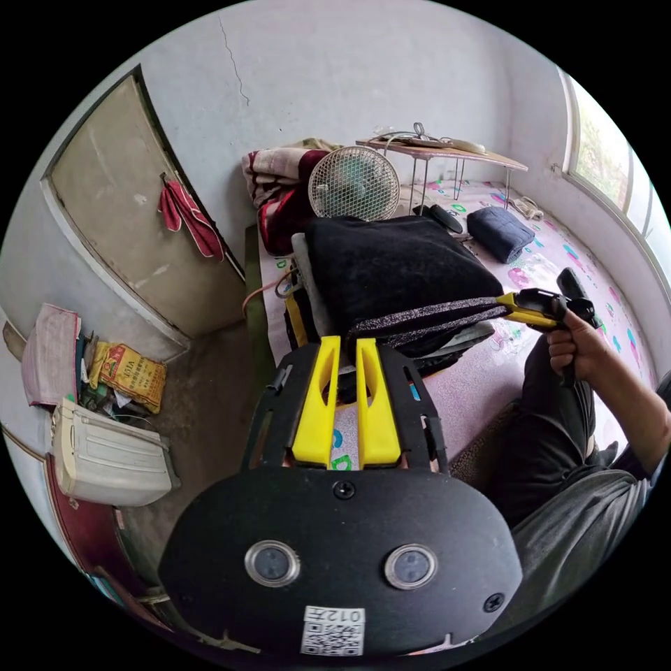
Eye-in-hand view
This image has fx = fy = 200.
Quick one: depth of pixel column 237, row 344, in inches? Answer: That's 63.4in.
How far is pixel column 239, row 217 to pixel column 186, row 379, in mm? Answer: Around 1471mm, point to point.
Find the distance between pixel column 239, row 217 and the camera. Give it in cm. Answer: I'd say 109.5cm.
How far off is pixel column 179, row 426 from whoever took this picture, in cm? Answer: 126.6cm or so.
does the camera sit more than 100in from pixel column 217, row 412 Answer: no
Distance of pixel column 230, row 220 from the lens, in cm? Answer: Looks like 109.0cm.
